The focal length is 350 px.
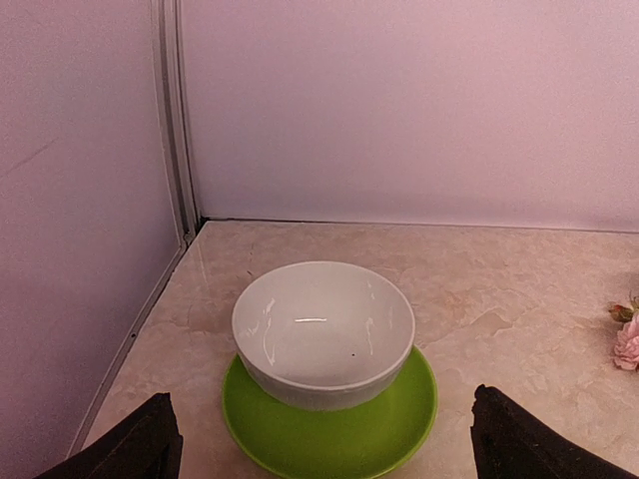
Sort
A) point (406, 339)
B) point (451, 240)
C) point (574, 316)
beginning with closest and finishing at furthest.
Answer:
point (406, 339), point (574, 316), point (451, 240)

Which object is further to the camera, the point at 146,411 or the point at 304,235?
the point at 304,235

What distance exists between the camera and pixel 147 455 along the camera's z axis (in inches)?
2.98

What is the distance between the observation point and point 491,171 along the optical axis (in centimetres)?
45.5

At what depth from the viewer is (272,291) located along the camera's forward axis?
0.255 meters

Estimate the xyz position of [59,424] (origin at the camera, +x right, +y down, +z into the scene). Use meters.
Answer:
(-0.225, 0.159, 0.216)

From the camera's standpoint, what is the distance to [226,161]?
46.8 centimetres

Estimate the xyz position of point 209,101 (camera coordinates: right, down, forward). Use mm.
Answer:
(-146, -183, 425)

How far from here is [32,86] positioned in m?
0.195

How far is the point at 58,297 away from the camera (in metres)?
0.247

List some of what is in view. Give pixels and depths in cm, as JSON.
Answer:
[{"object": "white bowl", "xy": [322, 329], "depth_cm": 26.0}, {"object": "green saucer", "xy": [399, 420], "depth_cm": 21.5}]

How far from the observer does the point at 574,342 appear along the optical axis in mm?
270

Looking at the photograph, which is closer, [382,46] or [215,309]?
[215,309]

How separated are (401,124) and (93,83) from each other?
0.366 metres

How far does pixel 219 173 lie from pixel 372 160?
21.3 centimetres

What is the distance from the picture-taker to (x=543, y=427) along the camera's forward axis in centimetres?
6.4

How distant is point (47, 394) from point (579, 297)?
540 mm

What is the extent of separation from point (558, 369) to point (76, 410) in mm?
435
